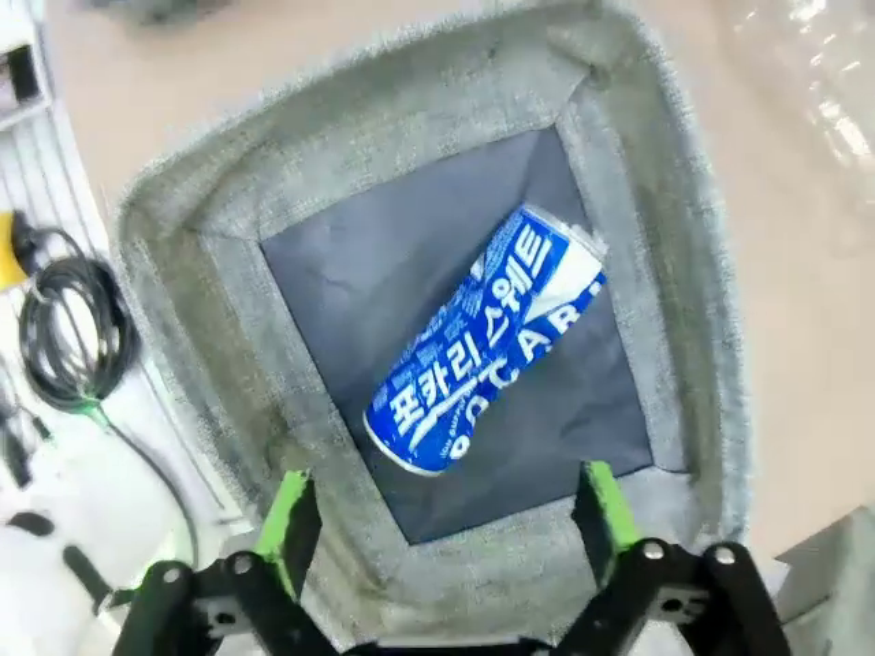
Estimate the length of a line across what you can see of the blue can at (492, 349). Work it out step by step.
Real size ~ 4.7 cm
Edges: (440, 309), (522, 371)
Size in pixels = sqrt((522 - 440)**2 + (371 - 309)**2) = 103 px
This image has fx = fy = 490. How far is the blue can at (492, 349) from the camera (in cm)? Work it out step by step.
Depth = focal length * real size / size in pixels = 490 * 4.7 / 103 = 22.4 cm
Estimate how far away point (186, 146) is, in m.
0.149
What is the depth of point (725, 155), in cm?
22.9
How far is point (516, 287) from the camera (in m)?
0.204
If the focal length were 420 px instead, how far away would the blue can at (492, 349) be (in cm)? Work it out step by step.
Depth = focal length * real size / size in pixels = 420 * 4.7 / 103 = 19.2 cm
